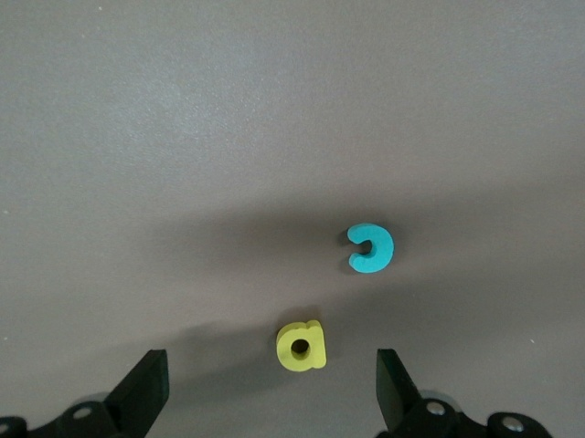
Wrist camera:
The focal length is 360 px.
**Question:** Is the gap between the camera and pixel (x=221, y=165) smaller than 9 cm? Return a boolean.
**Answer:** false

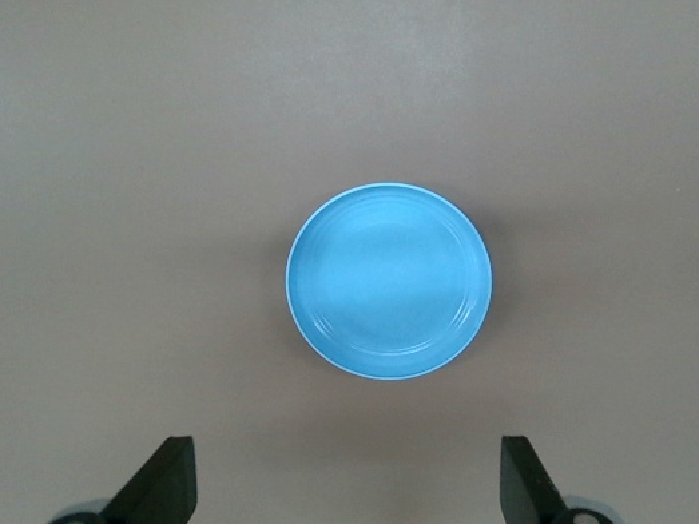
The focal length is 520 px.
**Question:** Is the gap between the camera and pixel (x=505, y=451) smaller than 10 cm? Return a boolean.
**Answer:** false

